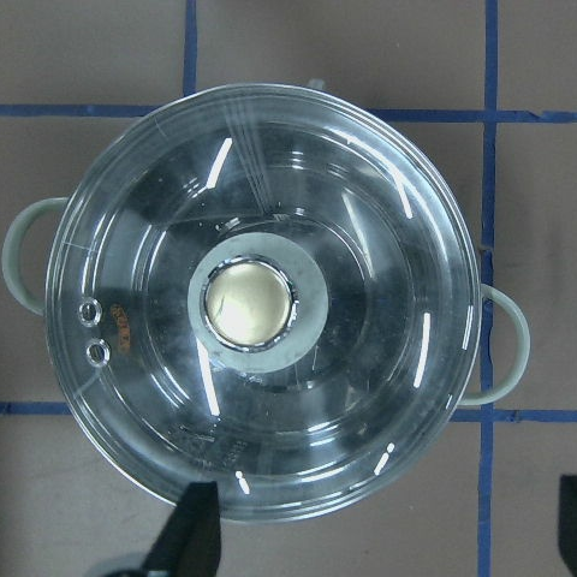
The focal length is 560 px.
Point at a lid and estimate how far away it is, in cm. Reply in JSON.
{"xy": [262, 311], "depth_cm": 24.8}
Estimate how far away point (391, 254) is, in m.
0.357
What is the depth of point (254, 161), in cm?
34.3
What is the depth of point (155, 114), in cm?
30.0
